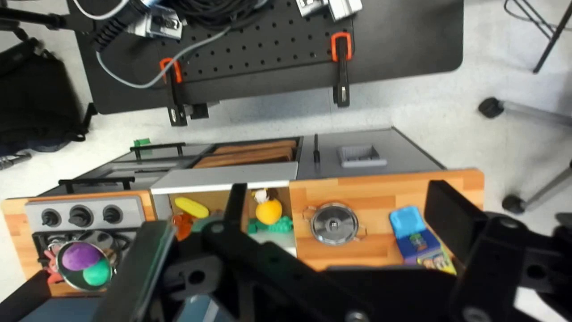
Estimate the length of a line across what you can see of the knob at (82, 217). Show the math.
True span: about 5.6 cm
Edges: (70, 212), (91, 222)
Span in the image = sqrt((91 - 70)^2 + (222 - 212)^2) = 23 px
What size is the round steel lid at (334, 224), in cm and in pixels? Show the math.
True span: about 9.9 cm
Edges: (314, 214), (355, 235)
Span in the image = sqrt((355 - 314)^2 + (235 - 214)^2) = 46 px
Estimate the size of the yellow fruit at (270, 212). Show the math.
True span: about 6.2 cm
Edges: (257, 217), (281, 209)
Span in the image = sqrt((281 - 257)^2 + (217 - 209)^2) = 25 px
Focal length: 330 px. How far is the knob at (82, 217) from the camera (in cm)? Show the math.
Depth = focal length * true span / span in the image = 330 * 5.6 / 23 = 80.3 cm
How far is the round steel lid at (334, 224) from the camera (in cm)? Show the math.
Depth = focal length * true span / span in the image = 330 * 9.9 / 46 = 71.0 cm
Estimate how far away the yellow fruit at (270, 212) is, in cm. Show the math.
Depth = focal length * true span / span in the image = 330 * 6.2 / 25 = 81.8 cm
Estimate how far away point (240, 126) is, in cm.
127.8
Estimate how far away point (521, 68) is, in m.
1.110
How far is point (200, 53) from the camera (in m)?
0.514
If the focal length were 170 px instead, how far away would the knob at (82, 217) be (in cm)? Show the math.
Depth = focal length * true span / span in the image = 170 * 5.6 / 23 = 41.4 cm
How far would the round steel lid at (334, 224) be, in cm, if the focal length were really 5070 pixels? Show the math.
Depth = focal length * true span / span in the image = 5070 * 9.9 / 46 = 1091.2 cm
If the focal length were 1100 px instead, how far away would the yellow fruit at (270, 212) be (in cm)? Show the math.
Depth = focal length * true span / span in the image = 1100 * 6.2 / 25 = 272.8 cm
